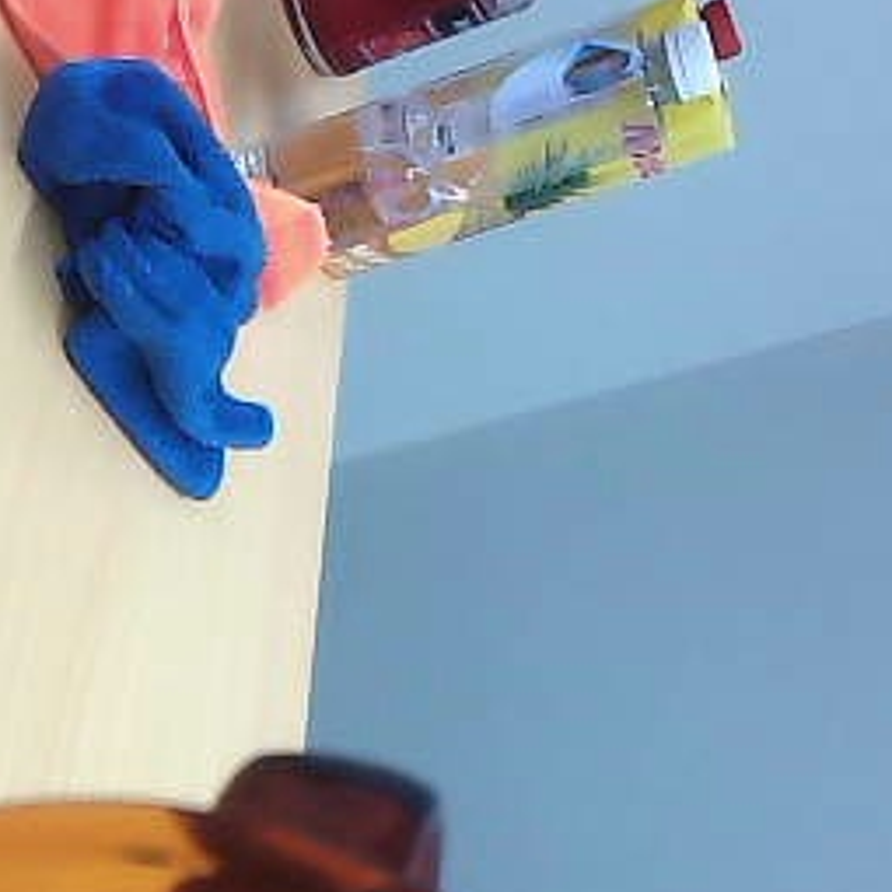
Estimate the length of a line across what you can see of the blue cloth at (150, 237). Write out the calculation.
True span ≈ 17.4 cm
Edges: (109, 61), (211, 493)
Apparent span = √((211 − 109)² + (493 − 61)²) = 444 px
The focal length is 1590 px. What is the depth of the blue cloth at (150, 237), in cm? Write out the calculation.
Depth = focal length × true span ÷ apparent span = 1590 × 17.4 ÷ 444 = 62.3 cm
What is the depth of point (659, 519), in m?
2.258
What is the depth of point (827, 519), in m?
2.129
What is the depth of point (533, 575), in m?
2.290
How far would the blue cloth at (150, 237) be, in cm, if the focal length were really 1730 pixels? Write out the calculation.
Depth = focal length × true span ÷ apparent span = 1730 × 17.4 ÷ 444 = 67.8 cm
